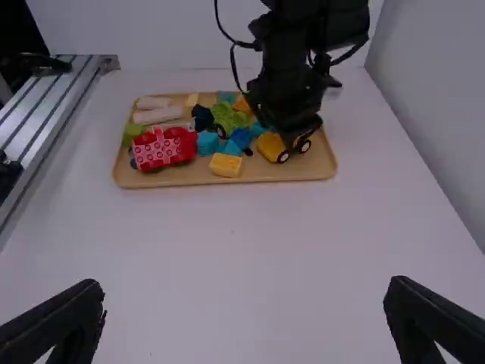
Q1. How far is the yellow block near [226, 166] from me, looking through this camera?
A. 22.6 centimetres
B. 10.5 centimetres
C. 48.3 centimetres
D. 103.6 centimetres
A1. C

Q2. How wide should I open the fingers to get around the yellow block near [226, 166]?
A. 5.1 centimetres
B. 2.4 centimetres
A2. A

